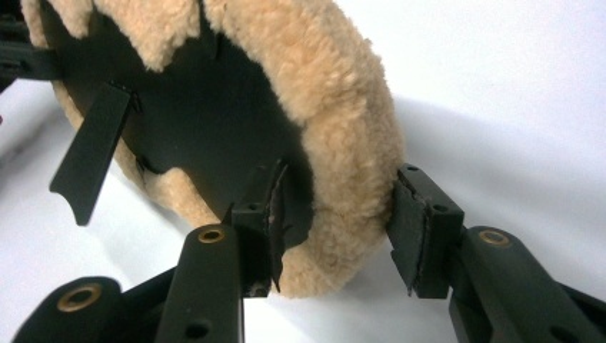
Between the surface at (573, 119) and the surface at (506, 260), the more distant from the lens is the surface at (573, 119).
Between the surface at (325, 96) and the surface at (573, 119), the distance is 14 centimetres.
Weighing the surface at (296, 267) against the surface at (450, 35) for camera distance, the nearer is the surface at (296, 267).
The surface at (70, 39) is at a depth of 20 centimetres.
